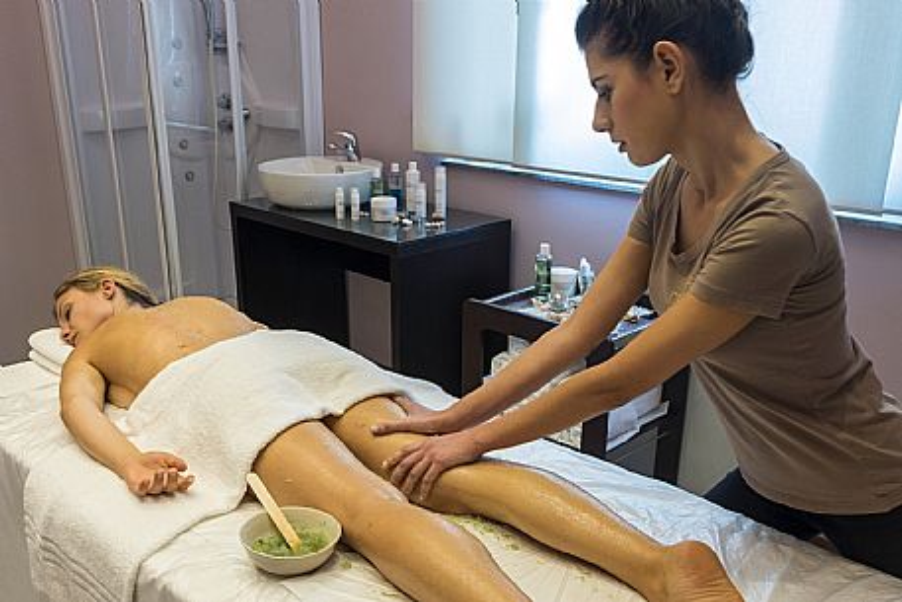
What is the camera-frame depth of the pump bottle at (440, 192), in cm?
255.5
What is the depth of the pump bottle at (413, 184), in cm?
254.7
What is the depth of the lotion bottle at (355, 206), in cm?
254.6
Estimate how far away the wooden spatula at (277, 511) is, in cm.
122.6
